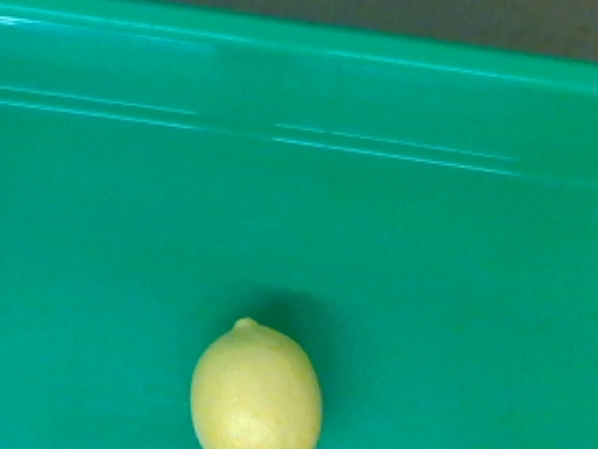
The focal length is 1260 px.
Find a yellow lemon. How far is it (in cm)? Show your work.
Position in the image: (255, 398)
Opposite edges: (195, 374), (317, 435)
Apparent size = sqrt((317 - 195)^2 + (435 - 374)^2) = 136 px
Actual size ≈ 5.4 cm
Depth = focal length * actual size / apparent size = 1260 * 5.4 / 136 = 50.0 cm
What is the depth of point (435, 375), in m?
0.55
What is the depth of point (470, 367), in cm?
54.7
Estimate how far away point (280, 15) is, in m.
0.57
